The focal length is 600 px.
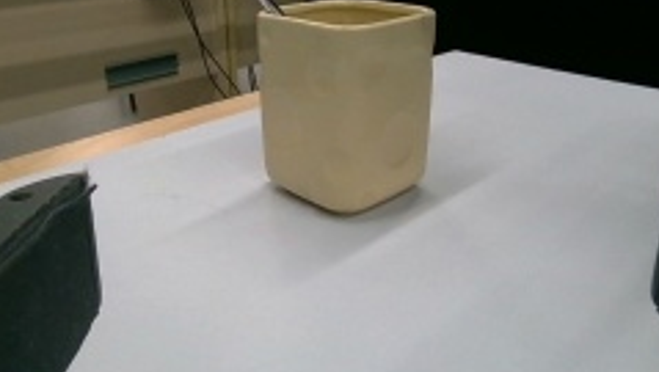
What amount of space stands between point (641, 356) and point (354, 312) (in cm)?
11.5

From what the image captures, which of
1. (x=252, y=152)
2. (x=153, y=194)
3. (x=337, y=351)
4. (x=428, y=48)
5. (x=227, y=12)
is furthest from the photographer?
(x=227, y=12)

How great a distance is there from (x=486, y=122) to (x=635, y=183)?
133 millimetres

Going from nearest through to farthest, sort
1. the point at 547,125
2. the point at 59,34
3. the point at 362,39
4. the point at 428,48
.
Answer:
the point at 362,39 → the point at 428,48 → the point at 547,125 → the point at 59,34

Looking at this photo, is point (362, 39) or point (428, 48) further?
point (428, 48)

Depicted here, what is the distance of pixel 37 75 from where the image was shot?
1366 millimetres

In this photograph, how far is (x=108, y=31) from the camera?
144.5 cm

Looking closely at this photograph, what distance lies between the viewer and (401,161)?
1.144ft

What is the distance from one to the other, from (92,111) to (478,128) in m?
2.121

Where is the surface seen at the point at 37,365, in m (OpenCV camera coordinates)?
(-0.040, 0.024, 0.080)

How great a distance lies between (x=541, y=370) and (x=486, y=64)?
1.570ft

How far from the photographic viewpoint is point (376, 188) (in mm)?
342

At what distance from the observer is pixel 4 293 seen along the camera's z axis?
7.1 centimetres

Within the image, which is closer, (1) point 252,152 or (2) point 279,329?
(2) point 279,329

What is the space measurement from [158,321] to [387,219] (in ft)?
0.463

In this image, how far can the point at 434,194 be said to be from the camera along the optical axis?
372 millimetres

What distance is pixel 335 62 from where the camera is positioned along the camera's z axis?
0.301 metres

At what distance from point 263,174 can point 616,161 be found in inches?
9.56

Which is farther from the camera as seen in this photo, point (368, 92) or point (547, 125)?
point (547, 125)

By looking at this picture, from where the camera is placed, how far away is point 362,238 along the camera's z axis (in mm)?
324

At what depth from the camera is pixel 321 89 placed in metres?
0.312

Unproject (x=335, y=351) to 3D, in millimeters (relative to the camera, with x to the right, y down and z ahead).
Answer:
(2, 66, 244)

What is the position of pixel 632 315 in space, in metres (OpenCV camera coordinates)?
(0.131, 0.056, 0.265)
